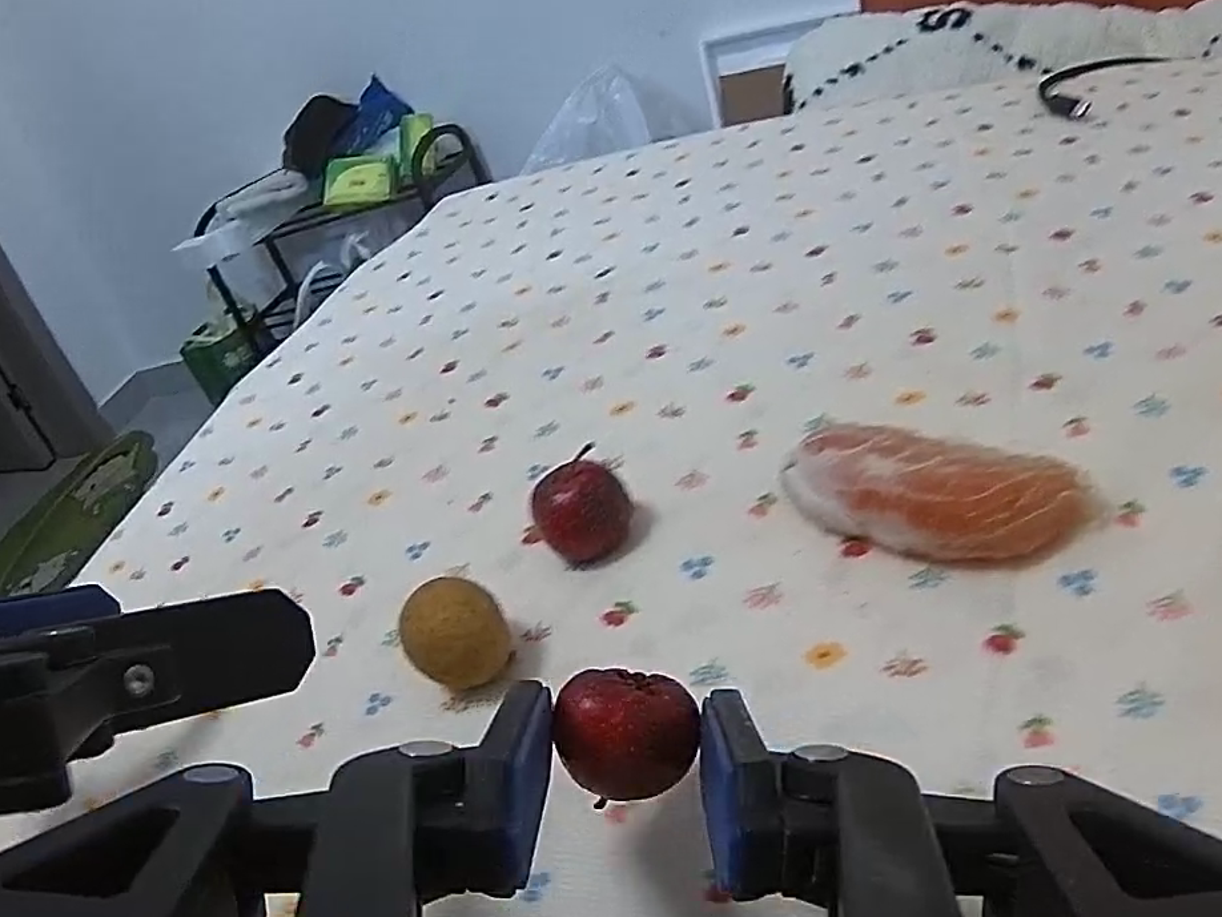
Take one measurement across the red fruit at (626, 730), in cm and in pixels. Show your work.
Physical size ≈ 1.7 cm
Edge pixels: (626, 670), (626, 800)
Apparent size = 800 - 670 = 130 px
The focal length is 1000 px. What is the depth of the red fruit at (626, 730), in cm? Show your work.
Depth = focal length * physical size / apparent size = 1000 * 1.7 / 130 = 13.1 cm
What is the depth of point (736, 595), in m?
0.22
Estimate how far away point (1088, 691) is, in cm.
16.7
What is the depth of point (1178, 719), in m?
0.15
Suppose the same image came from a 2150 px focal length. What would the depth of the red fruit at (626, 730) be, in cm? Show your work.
Depth = focal length * physical size / apparent size = 2150 * 1.7 / 130 = 28.1 cm
